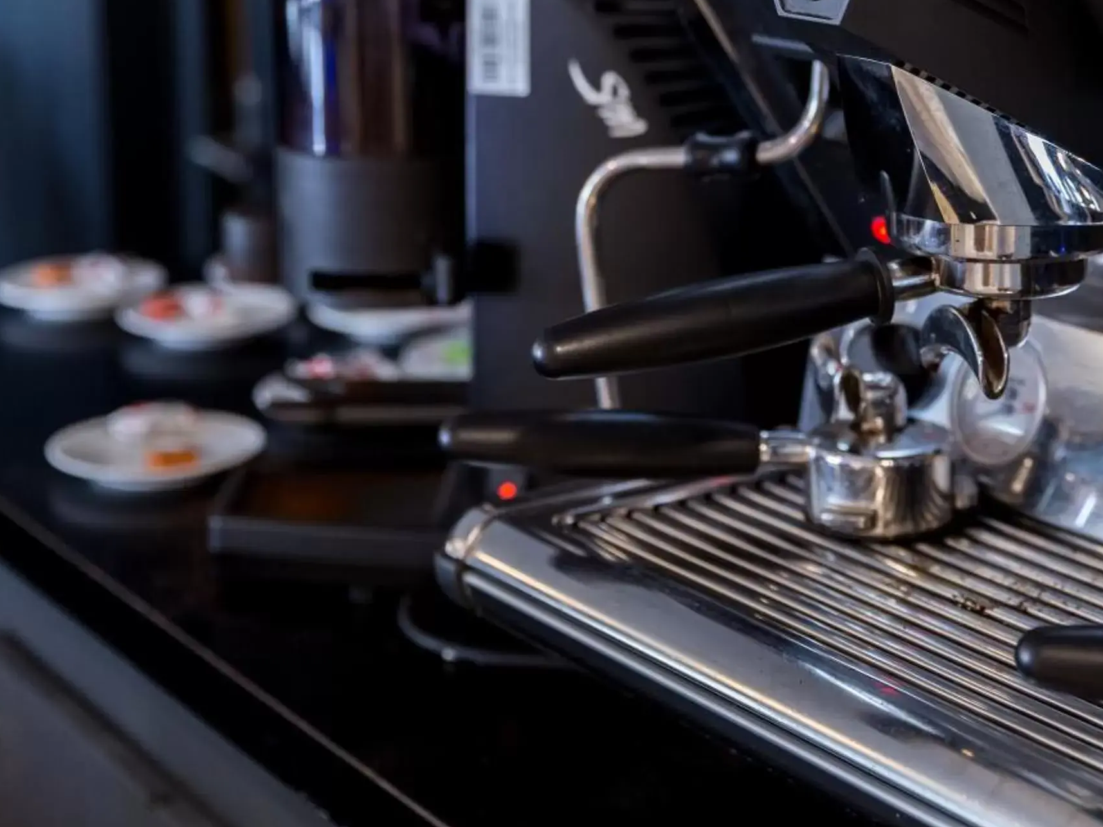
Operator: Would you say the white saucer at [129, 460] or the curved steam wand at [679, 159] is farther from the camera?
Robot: The white saucer.
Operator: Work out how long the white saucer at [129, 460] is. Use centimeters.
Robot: Approx. 13.3 cm.
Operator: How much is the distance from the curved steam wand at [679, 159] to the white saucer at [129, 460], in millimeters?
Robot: Approx. 508 mm.
